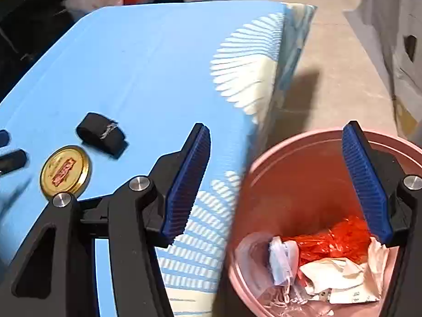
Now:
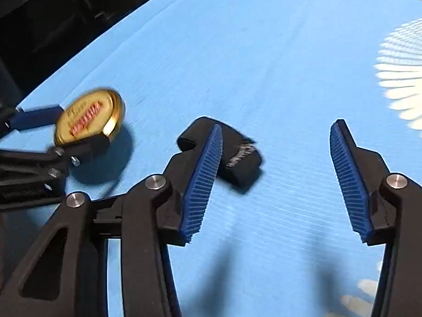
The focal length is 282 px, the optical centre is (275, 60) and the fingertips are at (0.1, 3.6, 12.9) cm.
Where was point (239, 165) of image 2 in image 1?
[108, 137]
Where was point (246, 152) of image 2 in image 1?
[111, 128]
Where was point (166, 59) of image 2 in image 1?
[69, 83]
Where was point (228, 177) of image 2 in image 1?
[104, 147]
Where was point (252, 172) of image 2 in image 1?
[118, 143]
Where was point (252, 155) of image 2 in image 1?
[115, 130]
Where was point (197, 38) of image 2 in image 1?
[89, 64]
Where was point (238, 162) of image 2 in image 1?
[106, 135]
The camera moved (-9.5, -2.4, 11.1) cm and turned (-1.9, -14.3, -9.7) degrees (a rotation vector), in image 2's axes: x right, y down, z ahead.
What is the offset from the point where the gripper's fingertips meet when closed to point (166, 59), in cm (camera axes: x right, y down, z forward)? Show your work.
In image 1: (69, 83)
Lens distortion: too large to triangulate
Depth by eye ~ 31.8 cm
Right of the camera ~ -13.0 cm
Down from the camera ~ -0.1 cm
Offset = (right, down, depth) - fingertips = (-13.0, -0.1, 31.8) - (0.1, 3.6, 12.9) = (-13.1, -3.7, 18.9) cm
Between the fingers? no
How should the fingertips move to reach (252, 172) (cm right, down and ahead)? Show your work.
In image 1: (118, 143)
Lens distortion: large, but it mostly cancels out here
Without the rotation = (118, 143) rotated by (1.9, 14.3, 9.7) degrees = (192, 106)
Parallax in y = 106 - 172 = -66 px
Pixels from centre = 106 - 60 = 46 px
Depth = (focal length * move down - pixels from centre * move ahead) / parallax = (282 * (-2.4) - 46 * 11.1) / (-66) = (-676.8 - 510.6) / (-66) = -1187.4 / (-66) = 18.0 cm
Right of the camera ~ -1.6 cm
Down from the camera ~ 7.6 cm
Offset = (right, down, depth) - fingertips = (-1.6, 7.6, 18.0) - (0.1, 3.6, 12.9) = (-1.7, 4.0, 5.1) cm
Between the fingers? no
